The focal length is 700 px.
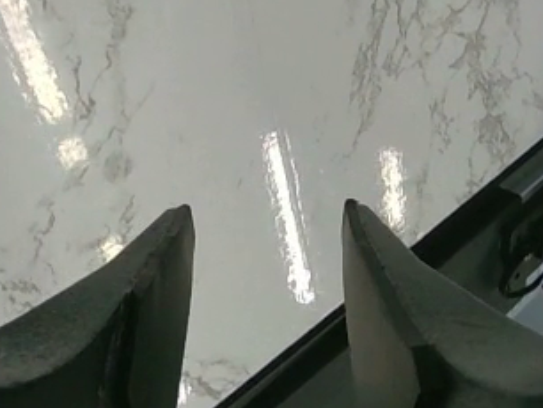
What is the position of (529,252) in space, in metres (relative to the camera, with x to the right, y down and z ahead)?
(0.204, 0.038, 0.555)

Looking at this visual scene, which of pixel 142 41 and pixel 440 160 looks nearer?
pixel 142 41

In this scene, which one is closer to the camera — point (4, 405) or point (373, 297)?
point (4, 405)

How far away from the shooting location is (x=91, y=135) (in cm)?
26.6

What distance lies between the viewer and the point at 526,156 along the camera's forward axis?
51.0cm

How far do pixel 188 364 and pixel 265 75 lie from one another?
0.499ft

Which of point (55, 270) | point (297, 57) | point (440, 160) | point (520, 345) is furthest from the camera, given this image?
point (440, 160)

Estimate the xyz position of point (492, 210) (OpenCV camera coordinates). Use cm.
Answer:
(16.0, 0.4, 50.6)

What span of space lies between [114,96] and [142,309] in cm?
18.5

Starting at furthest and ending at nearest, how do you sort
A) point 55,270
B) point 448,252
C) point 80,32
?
1. point 448,252
2. point 55,270
3. point 80,32

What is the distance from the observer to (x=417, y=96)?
392 millimetres

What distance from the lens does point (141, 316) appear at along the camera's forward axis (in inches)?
3.63

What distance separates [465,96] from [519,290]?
0.21m

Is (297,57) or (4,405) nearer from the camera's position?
(4,405)

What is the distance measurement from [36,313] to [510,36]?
402 mm

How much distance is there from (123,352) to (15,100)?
18.1 cm

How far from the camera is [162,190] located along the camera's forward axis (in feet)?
0.99

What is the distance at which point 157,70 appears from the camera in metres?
0.27

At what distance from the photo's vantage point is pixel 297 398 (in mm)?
437

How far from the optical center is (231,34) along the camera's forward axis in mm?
289

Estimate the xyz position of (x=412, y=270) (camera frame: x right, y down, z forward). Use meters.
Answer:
(0.021, 0.010, 0.105)

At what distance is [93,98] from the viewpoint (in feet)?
0.85

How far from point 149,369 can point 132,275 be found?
0.01m
